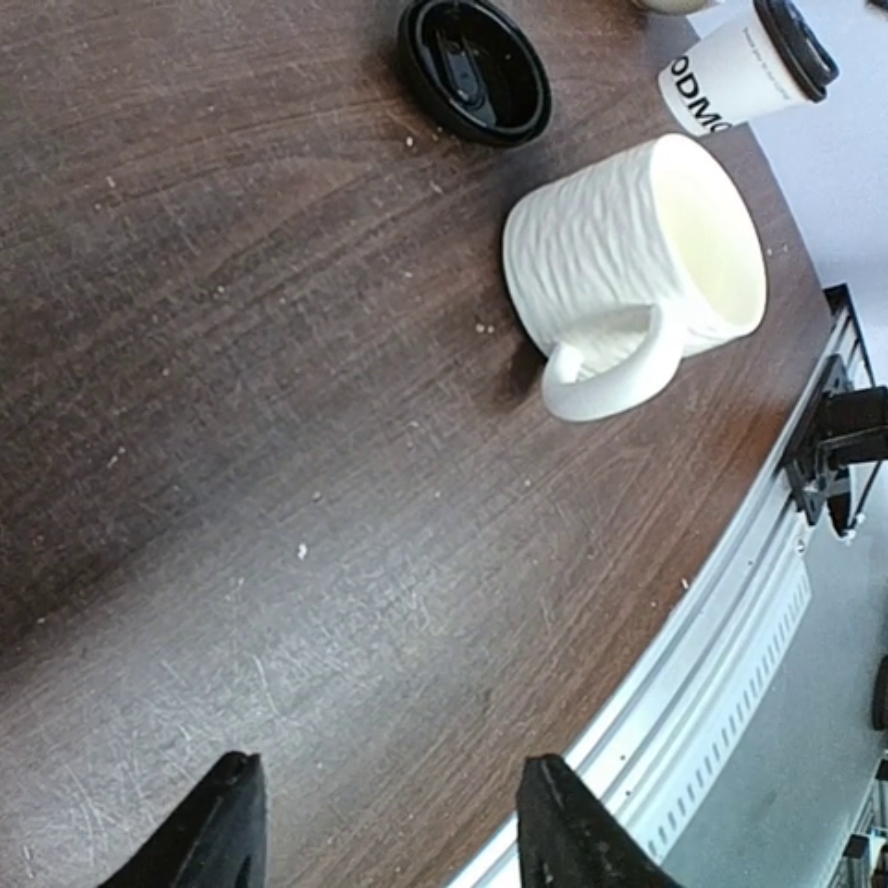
Question: Relative to the claw's center line in the wrist camera, how far up or down is the white ceramic mug seen at (631, 258)? No need to be exact.
Answer: 69 millimetres up

Question: The black lid seen at (474, 73): does the gripper go up or down in its camera picture to point straight at it?
Answer: Up

Question: how far is the black lid seen at (474, 73) in front of gripper along the direction its pointing
No need to be exact.
Answer: Approx. 264 millimetres

Question: Give the horizontal offset in the image from the fingertips to the white ceramic mug seen at (631, 258). No need to be exact.
Answer: 89 millimetres to the right

Question: how far do I still have to push forward to be even with the white ceramic mug seen at (631, 258)
No need to be exact.
Answer: Approx. 164 millimetres

Question: If you want to line up with the black lid seen at (474, 73), is it a left or a right move?
Answer: Right

